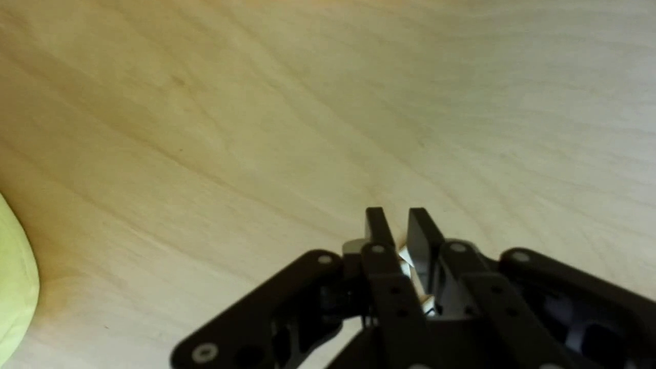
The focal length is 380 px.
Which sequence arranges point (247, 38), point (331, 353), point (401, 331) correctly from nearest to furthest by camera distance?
point (401, 331)
point (247, 38)
point (331, 353)

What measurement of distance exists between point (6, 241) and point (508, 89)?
290 mm

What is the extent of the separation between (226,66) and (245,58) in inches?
0.41

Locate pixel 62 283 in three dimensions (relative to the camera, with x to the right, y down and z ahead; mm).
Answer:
(-174, 62, 244)

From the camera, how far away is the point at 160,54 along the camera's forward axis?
19.0 centimetres

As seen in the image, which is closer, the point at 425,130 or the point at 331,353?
the point at 425,130

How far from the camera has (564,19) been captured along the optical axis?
0.174 meters

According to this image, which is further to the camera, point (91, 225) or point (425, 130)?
point (91, 225)

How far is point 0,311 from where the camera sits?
21.9 centimetres

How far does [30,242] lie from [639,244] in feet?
1.182

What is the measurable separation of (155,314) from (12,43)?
17.4 cm

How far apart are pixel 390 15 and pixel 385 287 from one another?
0.439 ft

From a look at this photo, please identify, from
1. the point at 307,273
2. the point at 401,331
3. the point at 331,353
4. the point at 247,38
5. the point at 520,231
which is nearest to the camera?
the point at 401,331

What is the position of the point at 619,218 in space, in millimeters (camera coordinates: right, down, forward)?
(158, 17, 206)

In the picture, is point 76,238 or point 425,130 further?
point 76,238

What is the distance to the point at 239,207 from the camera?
0.713 ft

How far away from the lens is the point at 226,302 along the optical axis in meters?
0.242

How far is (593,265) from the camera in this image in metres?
0.217

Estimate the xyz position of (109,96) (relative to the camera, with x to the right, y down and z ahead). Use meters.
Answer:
(-0.117, -0.048, 0.199)

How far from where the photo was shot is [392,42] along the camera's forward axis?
181 millimetres

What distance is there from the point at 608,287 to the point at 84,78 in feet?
0.790

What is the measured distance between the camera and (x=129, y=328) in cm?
25.4

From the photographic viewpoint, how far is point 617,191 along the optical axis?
20.1 centimetres
